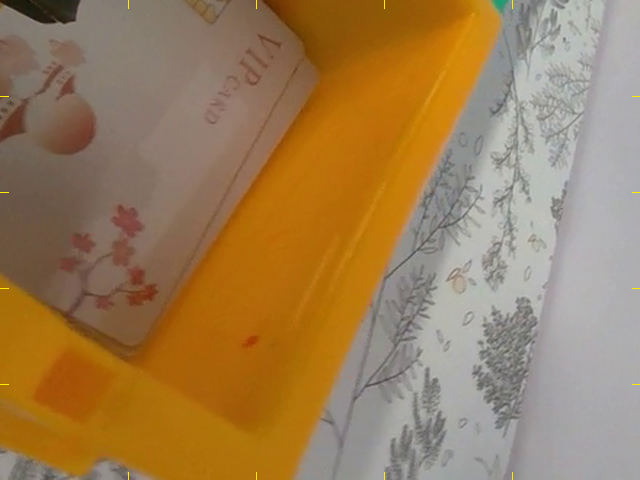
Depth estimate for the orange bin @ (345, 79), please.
15.0 centimetres
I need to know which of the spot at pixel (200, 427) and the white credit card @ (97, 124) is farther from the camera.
the white credit card @ (97, 124)
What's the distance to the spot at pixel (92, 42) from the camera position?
12.4 centimetres
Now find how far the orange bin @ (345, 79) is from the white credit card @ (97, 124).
5.8 centimetres
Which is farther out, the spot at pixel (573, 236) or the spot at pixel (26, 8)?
the spot at pixel (573, 236)
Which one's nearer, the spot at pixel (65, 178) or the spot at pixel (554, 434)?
the spot at pixel (65, 178)
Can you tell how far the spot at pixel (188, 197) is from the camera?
13.3 centimetres
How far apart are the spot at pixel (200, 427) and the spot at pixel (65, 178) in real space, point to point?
6.0 centimetres
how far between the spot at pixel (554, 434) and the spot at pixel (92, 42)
22.2 centimetres
